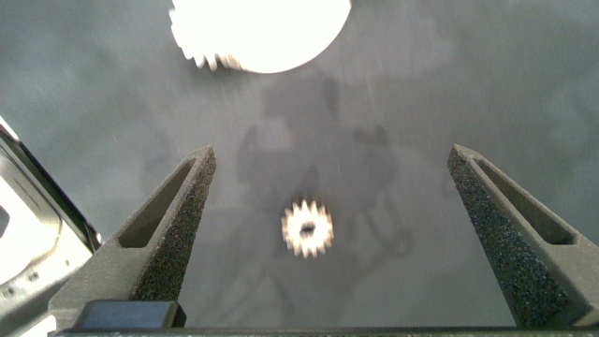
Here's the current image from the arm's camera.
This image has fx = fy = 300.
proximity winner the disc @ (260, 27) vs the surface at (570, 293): The surface at (570, 293).
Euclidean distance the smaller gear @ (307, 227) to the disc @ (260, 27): 16.3 centimeters.
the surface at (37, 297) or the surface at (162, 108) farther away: The surface at (37, 297).
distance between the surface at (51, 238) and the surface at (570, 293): 44.4 centimeters.
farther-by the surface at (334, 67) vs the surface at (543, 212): 15.1 centimeters.
